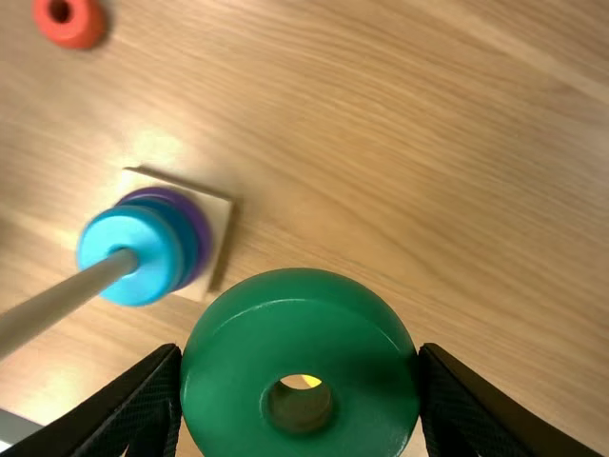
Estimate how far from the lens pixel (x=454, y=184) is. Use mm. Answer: approx. 285 mm
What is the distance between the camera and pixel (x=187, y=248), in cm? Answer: approx. 24.0 cm
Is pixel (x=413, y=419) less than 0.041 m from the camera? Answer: no
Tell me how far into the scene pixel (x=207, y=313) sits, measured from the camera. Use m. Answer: approx. 0.087 m
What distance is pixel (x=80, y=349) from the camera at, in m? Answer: approx. 0.322 m
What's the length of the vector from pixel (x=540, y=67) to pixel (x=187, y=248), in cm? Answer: approx. 28.1 cm
